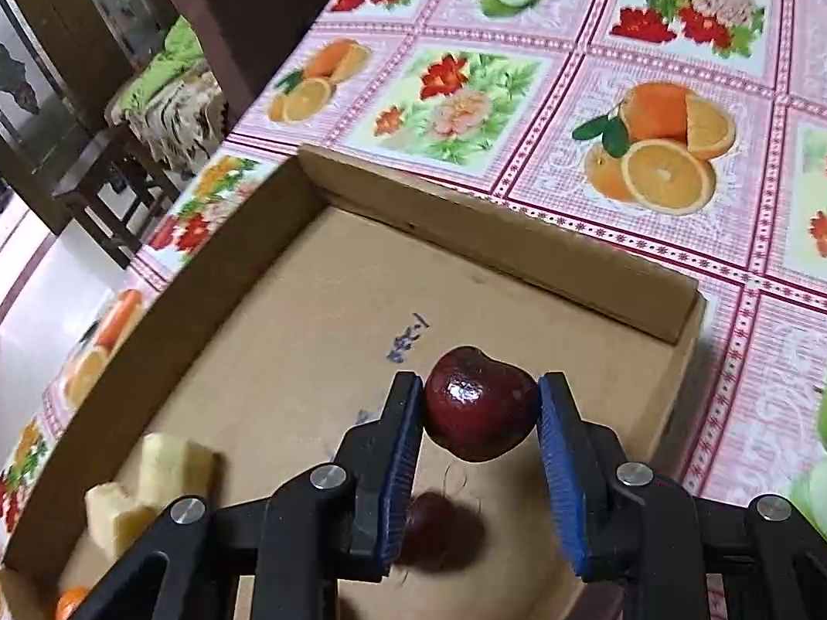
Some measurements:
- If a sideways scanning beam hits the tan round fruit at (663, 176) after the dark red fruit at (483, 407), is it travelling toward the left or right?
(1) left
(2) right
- 2
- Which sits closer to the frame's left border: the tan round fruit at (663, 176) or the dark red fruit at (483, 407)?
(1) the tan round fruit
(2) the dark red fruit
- 2
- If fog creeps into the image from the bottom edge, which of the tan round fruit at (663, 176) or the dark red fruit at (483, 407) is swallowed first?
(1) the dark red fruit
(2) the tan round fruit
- 1
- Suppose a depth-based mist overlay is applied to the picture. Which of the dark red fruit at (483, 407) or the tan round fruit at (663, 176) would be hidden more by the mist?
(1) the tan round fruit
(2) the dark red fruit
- 1
